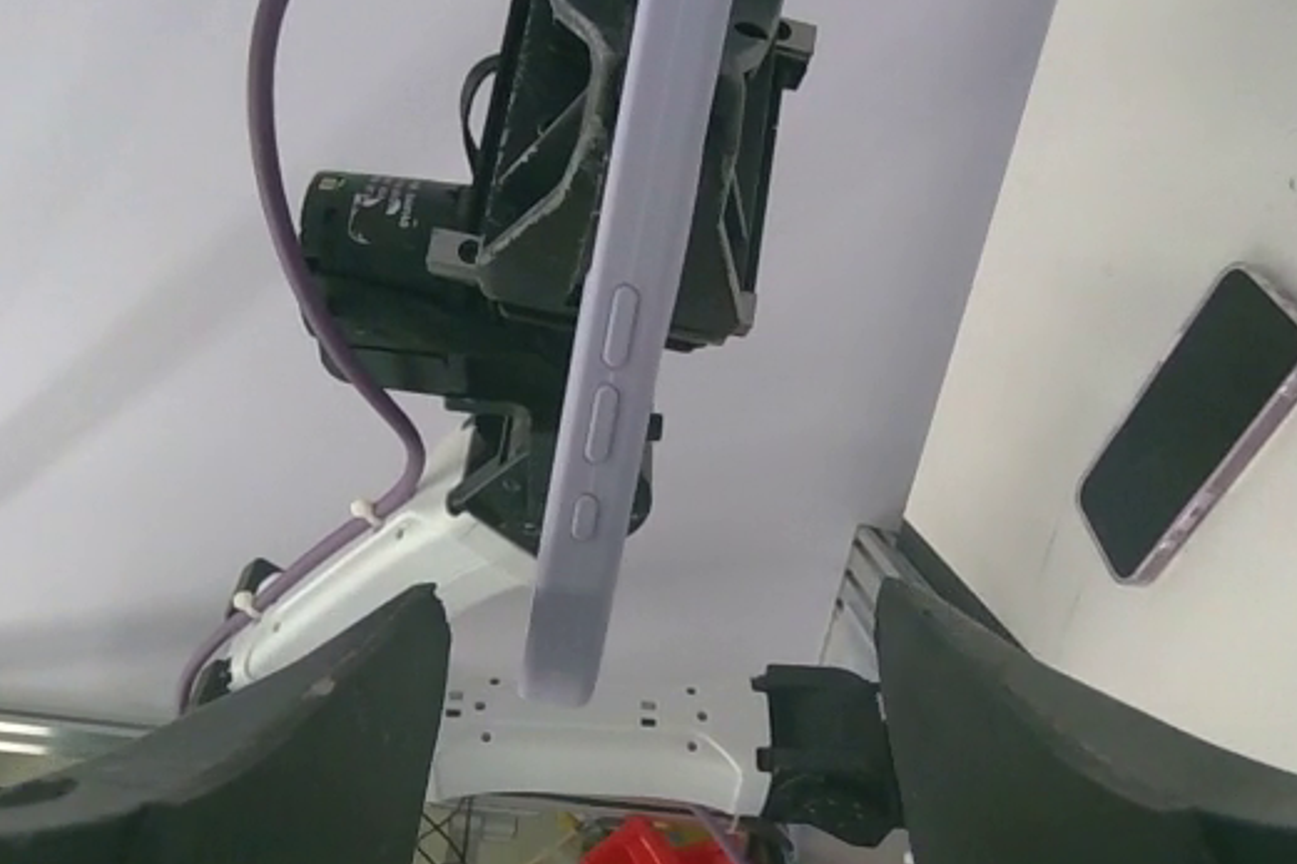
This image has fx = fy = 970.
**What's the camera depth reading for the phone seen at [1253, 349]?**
~16.3 in.

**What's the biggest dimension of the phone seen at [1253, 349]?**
~5.9 in.

